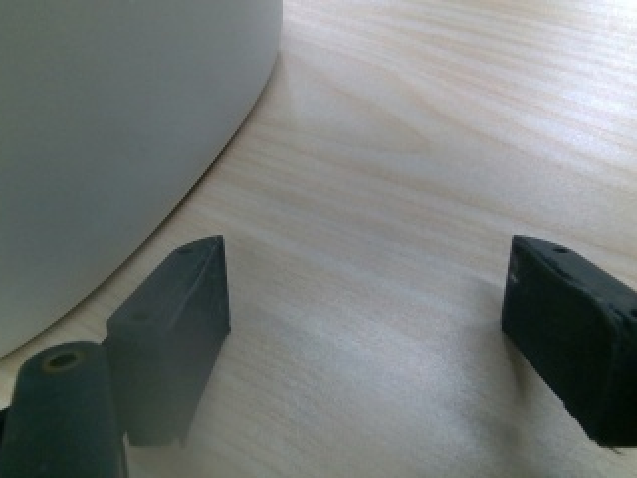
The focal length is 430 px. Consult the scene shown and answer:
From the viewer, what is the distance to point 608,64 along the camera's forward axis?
0.490ft

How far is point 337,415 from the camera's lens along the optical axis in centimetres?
9.6

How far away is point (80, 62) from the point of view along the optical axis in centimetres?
8.2

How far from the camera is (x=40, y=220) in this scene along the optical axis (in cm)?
8.9

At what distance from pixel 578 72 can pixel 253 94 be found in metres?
0.112

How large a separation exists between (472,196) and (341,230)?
4.0cm

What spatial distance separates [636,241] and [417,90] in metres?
0.080

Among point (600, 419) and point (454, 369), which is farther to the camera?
point (454, 369)

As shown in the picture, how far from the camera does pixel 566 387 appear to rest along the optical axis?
0.071 meters

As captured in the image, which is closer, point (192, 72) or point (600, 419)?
point (600, 419)

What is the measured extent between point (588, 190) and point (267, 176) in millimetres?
94

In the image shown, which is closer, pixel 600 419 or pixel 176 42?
pixel 600 419

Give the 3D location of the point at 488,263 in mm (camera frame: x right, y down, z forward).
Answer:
(45, 7, 113)

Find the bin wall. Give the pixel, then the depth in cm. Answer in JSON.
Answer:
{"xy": [56, 150], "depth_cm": 8.5}

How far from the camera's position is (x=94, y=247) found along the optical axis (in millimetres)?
105

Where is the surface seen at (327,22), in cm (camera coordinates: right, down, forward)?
(0.3, -8.2, 16.4)

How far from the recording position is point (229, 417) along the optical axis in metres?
0.097

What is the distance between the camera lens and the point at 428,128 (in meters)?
0.137
